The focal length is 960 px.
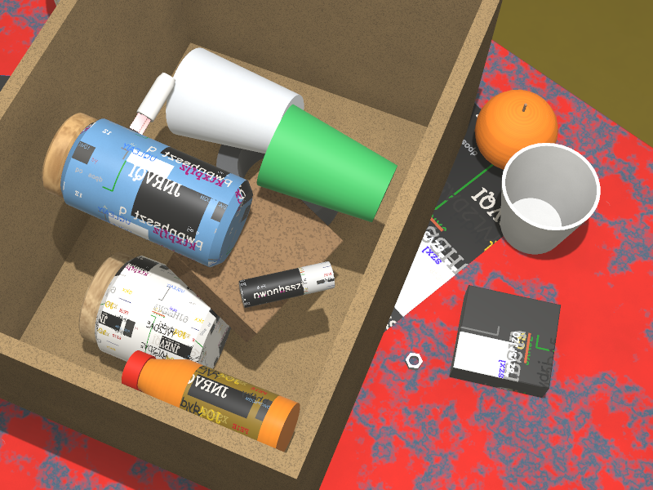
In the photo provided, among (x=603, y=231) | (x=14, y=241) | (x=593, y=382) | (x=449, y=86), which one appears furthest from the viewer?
(x=603, y=231)

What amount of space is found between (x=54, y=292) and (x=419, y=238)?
0.325 meters

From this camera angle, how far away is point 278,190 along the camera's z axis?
0.731m

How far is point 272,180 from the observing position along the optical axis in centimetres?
71.9

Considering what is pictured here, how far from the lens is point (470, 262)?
0.863 m

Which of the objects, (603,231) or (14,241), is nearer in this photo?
(14,241)

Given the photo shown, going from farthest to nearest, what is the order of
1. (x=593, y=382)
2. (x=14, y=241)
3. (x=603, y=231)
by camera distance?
(x=603, y=231) → (x=593, y=382) → (x=14, y=241)

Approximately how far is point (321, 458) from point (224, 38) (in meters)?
0.436

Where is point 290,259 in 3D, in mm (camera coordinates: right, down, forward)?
(-28, 11, 749)

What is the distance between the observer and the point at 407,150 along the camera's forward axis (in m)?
0.906

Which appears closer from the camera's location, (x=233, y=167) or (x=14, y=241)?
(x=14, y=241)

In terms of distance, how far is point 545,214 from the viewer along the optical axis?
0.879 metres

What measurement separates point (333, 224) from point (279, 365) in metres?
0.141

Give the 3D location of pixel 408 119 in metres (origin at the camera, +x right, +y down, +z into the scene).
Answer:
(0.079, -0.120, 0.918)

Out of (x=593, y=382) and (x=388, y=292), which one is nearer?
(x=388, y=292)

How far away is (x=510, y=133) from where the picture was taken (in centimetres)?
84.5

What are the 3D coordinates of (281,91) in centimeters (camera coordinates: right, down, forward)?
(-3.8, -12.9, 80.1)

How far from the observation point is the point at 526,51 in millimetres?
2040

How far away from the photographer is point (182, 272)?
0.736 meters

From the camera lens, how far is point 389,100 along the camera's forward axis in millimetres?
901

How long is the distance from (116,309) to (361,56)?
0.314m

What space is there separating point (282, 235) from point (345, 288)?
118 mm

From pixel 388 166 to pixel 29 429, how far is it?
0.373 m
